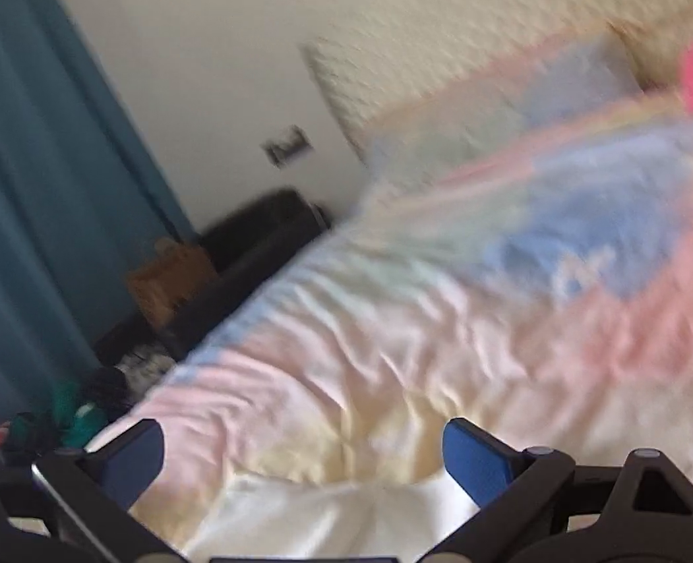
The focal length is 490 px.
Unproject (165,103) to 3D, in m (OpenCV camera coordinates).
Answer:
(-0.684, -0.700, 1.718)

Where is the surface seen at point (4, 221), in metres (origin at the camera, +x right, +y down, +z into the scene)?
(-1.180, -0.229, 1.396)

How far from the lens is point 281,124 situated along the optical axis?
1512 mm

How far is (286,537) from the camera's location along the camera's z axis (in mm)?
264

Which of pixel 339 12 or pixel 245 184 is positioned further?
pixel 245 184

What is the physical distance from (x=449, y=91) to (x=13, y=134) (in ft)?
5.051

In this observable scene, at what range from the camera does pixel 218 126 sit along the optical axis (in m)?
1.651

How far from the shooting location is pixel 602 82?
30.07 inches

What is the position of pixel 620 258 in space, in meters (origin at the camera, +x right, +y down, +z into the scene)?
(0.252, -0.024, 0.401)

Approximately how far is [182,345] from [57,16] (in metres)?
1.701

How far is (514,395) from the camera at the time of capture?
33.6cm

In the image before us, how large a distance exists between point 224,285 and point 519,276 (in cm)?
87.3

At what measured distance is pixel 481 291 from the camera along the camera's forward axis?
0.494 metres

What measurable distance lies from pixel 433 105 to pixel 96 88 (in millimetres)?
1500

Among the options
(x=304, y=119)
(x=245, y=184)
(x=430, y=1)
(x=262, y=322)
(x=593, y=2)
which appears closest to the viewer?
(x=262, y=322)

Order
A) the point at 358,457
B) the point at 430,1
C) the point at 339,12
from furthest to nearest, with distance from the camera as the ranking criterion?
the point at 339,12 → the point at 430,1 → the point at 358,457

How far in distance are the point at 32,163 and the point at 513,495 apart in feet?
6.356

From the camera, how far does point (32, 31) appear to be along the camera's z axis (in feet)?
5.152

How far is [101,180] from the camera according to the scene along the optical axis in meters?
1.736

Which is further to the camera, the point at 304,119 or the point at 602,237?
the point at 304,119

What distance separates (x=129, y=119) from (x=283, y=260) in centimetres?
109.2

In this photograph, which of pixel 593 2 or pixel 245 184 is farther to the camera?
pixel 245 184

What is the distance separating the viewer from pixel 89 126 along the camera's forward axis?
5.671 ft
